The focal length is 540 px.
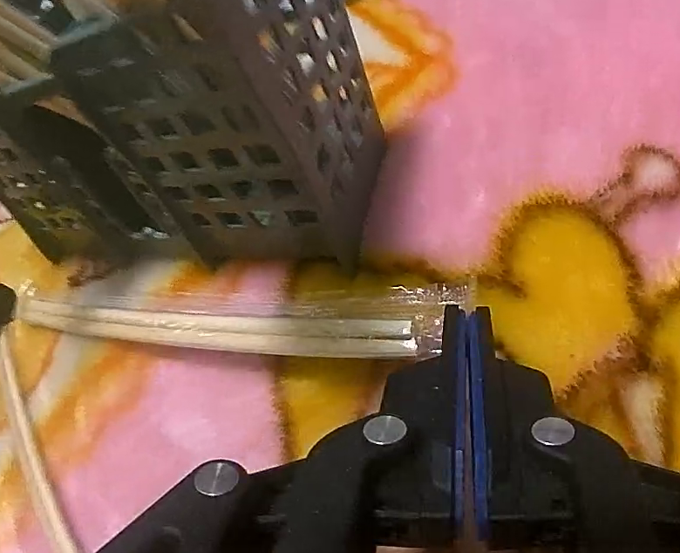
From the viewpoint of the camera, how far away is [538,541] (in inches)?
2.69

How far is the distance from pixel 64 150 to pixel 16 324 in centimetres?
11.1

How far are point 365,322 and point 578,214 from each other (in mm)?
76

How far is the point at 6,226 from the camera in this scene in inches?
11.52

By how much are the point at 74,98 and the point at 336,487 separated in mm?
130

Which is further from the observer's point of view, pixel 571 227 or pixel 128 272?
pixel 128 272

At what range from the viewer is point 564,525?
0.07m

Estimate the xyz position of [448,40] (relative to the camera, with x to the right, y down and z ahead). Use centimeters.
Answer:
(5.0, -11.3, 23.6)

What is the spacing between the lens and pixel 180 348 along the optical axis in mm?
188

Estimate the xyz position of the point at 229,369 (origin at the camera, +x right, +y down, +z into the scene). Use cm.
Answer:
(-3.8, 3.1, 17.6)

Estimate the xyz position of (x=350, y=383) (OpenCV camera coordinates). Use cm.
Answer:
(0.2, 3.2, 15.8)

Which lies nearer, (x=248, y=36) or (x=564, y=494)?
(x=564, y=494)

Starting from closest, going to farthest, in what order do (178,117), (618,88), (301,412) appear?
(178,117)
(301,412)
(618,88)

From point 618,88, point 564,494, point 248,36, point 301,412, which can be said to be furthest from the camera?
point 618,88

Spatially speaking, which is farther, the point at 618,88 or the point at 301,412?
the point at 618,88

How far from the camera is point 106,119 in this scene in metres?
0.14

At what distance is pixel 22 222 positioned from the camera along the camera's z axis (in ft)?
0.75

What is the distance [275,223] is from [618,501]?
13.5 centimetres

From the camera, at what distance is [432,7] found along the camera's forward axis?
0.26 m

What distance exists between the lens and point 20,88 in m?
0.14

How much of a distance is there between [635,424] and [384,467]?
0.261 ft

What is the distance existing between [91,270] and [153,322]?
64 mm

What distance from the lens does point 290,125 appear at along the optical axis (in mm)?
139
